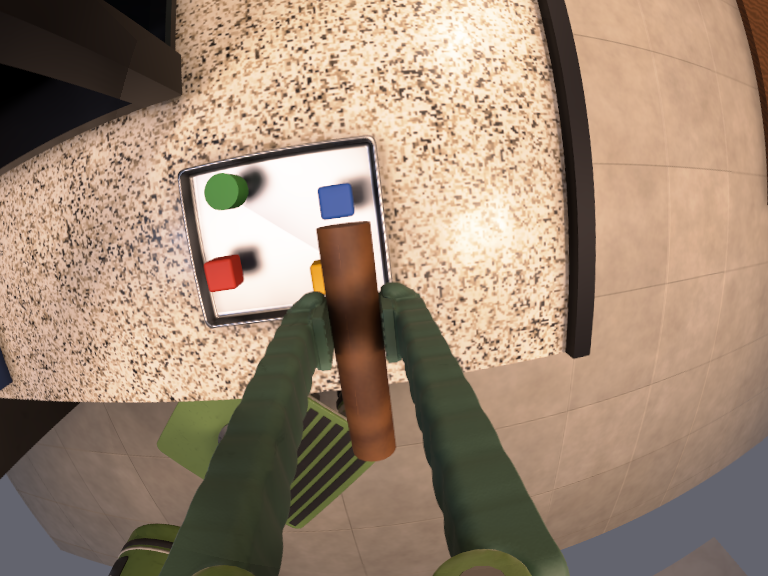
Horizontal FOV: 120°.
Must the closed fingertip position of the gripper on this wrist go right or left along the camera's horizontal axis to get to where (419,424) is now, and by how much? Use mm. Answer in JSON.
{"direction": "right", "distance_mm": 31}

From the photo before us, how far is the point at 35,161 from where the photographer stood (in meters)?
0.365

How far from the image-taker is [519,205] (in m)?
0.440

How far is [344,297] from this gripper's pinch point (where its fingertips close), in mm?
32

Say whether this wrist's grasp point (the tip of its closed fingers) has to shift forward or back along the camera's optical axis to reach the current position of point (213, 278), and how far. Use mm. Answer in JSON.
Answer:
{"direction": "forward", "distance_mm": 140}

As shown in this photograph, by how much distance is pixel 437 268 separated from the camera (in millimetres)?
453

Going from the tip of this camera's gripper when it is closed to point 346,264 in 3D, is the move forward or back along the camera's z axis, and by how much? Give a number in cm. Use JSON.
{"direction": "back", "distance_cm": 3.2}

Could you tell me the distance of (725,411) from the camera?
183.8cm

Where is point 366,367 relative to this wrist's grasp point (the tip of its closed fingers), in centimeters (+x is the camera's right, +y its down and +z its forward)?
(0.7, 2.7, -1.6)

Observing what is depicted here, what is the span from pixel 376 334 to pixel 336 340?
2.4 centimetres

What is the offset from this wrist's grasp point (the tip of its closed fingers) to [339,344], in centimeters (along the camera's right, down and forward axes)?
(-0.9, 1.3, -1.6)

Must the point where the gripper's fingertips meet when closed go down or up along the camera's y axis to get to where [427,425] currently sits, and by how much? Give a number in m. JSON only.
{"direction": "down", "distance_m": 0.022}

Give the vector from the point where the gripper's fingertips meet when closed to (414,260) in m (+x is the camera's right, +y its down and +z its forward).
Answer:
(0.055, -0.054, 0.217)

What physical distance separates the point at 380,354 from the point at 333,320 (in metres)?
0.036

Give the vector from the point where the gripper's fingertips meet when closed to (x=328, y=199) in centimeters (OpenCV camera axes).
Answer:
(-3.8, -11.0, 12.8)

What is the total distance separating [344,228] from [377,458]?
6.16 inches

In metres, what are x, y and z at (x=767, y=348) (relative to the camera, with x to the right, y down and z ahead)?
(3.093, 0.488, 1.746)

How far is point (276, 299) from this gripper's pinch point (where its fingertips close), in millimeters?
242

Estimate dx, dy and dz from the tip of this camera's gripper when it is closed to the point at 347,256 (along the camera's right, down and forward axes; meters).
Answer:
(-0.002, -0.038, -0.034)

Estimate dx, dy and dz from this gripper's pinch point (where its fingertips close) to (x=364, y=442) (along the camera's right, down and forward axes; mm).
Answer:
(5, 84, 0)
